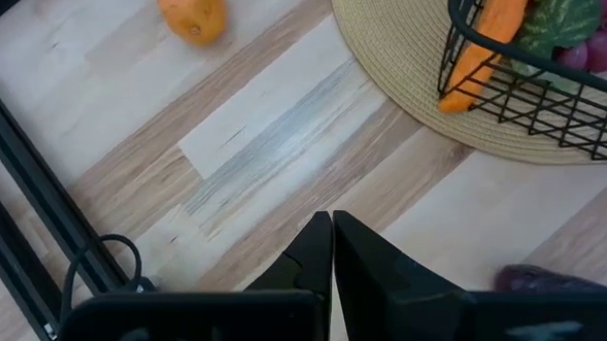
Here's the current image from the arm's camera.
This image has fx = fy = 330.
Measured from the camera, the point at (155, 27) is 0.315 m away.
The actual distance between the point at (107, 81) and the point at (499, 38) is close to 0.342 m.
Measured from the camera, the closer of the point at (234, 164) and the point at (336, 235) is the point at (336, 235).
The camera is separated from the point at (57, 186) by 0.296 m.
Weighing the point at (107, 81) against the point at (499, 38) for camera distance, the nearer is the point at (499, 38).
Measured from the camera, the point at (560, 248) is 0.264 m away.
